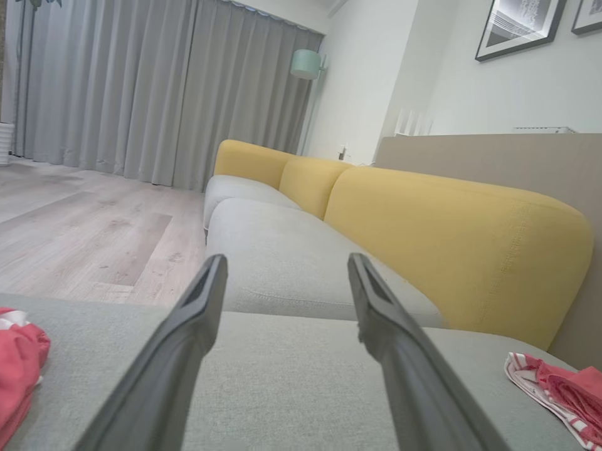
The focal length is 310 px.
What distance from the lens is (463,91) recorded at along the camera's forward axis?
1.756 m

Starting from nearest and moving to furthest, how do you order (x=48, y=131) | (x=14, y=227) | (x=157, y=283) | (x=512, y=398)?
(x=512, y=398) < (x=157, y=283) < (x=14, y=227) < (x=48, y=131)

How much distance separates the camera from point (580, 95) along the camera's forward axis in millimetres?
1182

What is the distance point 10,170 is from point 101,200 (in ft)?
3.259

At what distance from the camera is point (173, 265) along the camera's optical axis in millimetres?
1415

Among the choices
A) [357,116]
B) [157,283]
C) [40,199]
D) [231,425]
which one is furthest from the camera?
[357,116]

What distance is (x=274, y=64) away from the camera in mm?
3488

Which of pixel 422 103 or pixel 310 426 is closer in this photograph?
pixel 310 426

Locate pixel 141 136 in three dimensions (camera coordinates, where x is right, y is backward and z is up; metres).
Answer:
(-1.736, -3.262, 0.975)

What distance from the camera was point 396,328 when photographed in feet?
0.238

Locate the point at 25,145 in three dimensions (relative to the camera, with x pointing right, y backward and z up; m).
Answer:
(-2.834, -2.950, 0.837)

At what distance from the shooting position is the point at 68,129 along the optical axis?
10.045 feet

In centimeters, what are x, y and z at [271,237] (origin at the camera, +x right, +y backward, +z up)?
(-9.2, -93.4, -3.6)

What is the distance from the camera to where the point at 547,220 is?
28.61 inches

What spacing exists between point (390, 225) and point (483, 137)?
1.745ft

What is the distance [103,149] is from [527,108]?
362.8 centimetres

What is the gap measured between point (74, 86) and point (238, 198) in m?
2.753

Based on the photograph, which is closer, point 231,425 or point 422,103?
point 231,425

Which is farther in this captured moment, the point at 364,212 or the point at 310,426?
the point at 364,212

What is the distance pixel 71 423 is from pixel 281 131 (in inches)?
145.64

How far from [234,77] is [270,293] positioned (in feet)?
11.032

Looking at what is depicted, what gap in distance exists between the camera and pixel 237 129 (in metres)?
3.529

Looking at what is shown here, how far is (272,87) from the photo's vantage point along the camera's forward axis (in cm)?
353.4
